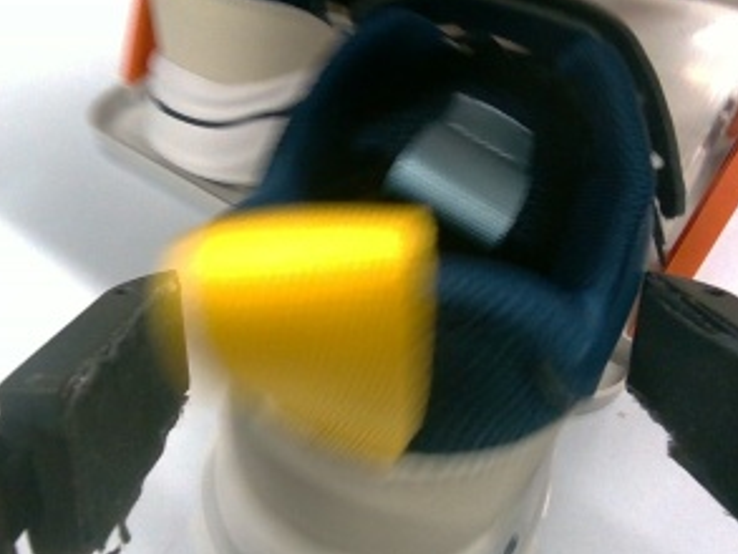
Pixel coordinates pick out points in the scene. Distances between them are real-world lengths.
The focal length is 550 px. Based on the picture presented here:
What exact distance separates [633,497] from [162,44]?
0.21m

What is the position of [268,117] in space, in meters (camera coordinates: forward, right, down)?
(0.196, -0.036, -0.058)

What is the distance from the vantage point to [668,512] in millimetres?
146

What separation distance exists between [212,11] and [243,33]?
0.01 meters

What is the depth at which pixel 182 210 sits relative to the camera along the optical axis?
21.8 centimetres

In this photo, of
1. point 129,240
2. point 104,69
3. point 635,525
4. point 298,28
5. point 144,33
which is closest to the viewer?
point 635,525

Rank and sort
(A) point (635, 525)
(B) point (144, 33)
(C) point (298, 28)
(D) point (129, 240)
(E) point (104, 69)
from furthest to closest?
(E) point (104, 69)
(B) point (144, 33)
(D) point (129, 240)
(C) point (298, 28)
(A) point (635, 525)

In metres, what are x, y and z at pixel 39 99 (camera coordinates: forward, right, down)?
(0.267, -0.164, -0.089)

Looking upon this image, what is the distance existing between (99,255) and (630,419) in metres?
0.19

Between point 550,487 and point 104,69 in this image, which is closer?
point 550,487

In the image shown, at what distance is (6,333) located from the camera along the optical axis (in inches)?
7.35

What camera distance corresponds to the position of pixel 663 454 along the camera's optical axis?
155mm

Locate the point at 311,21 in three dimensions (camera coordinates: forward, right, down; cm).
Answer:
(18.7, -2.0, -8.9)

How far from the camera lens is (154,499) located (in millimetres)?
151

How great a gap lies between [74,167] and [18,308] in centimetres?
7.3

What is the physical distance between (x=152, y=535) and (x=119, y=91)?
0.634 feet

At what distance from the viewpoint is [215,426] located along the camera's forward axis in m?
0.16

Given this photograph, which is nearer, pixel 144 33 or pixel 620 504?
pixel 620 504

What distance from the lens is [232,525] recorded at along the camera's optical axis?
13.8 cm

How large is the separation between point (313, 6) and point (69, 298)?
0.440 feet

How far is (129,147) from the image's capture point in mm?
232

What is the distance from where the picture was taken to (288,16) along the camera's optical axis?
0.18m

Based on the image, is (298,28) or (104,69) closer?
(298,28)
